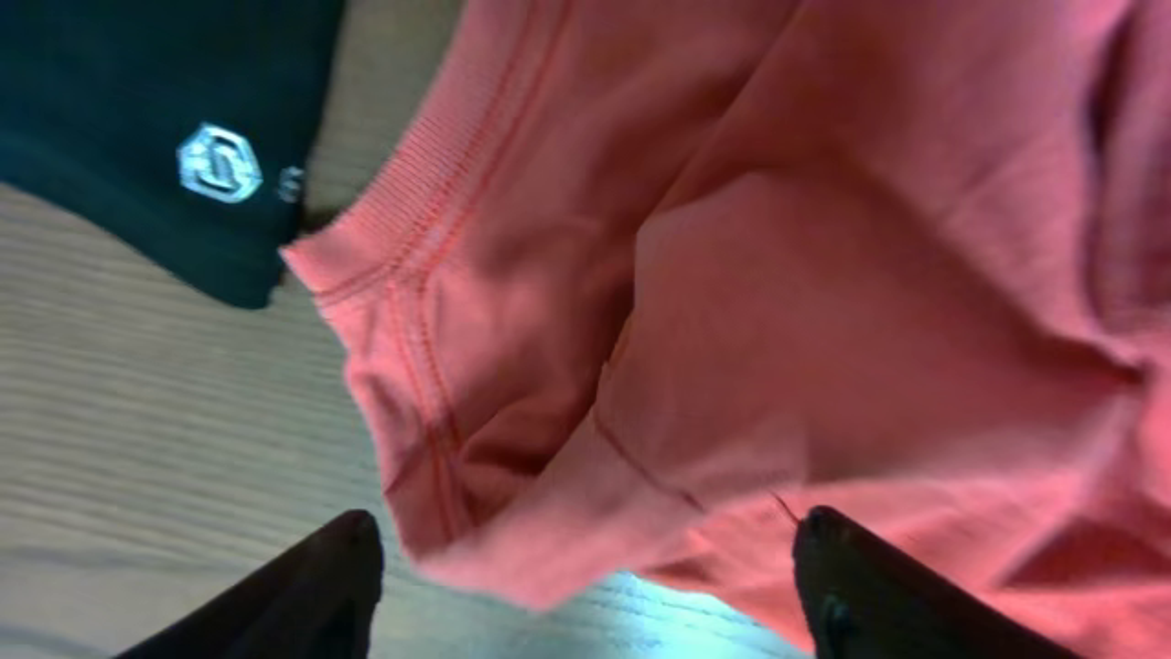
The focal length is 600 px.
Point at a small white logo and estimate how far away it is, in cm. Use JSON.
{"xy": [216, 158], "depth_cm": 14.0}
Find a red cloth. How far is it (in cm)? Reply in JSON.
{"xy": [741, 262], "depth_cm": 13.6}
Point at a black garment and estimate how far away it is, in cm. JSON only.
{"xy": [128, 72], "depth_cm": 13.4}
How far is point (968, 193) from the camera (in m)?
0.131
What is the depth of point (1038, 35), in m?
0.119
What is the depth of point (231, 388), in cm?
17.5
